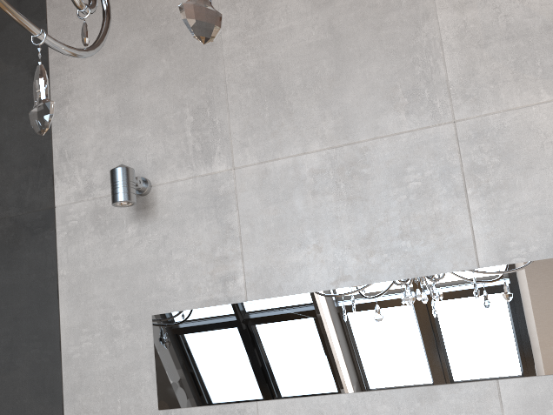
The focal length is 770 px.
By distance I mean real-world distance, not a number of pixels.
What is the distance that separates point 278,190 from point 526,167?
902 mm

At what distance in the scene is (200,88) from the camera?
3239mm

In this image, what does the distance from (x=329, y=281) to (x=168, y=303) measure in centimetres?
68

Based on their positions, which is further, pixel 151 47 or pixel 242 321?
pixel 151 47

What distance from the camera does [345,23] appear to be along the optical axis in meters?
3.08

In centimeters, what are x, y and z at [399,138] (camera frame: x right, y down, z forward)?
(45, -25, 291)

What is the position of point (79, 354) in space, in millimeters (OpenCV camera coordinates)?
(-829, 620, 3184)

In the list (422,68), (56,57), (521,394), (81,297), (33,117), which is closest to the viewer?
(33,117)

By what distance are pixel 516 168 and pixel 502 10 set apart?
0.59 meters

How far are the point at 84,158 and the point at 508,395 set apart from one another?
6.46 ft

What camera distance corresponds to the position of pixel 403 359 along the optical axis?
9.00 ft

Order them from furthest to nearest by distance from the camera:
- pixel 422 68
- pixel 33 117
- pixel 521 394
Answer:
1. pixel 422 68
2. pixel 521 394
3. pixel 33 117

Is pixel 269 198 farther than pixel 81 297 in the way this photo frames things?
No

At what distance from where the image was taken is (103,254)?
3238mm

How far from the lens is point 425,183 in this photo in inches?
112

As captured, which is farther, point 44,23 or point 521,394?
point 44,23

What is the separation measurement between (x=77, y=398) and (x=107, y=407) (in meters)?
0.15

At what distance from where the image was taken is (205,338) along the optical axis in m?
3.00

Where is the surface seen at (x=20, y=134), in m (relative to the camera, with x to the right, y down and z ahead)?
(-1.09, -0.31, 3.22)

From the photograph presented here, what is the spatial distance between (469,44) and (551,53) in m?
0.28

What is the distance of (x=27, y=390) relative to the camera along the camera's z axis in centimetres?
296

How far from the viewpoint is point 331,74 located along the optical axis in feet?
10.0

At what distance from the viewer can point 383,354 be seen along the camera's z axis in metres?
2.77
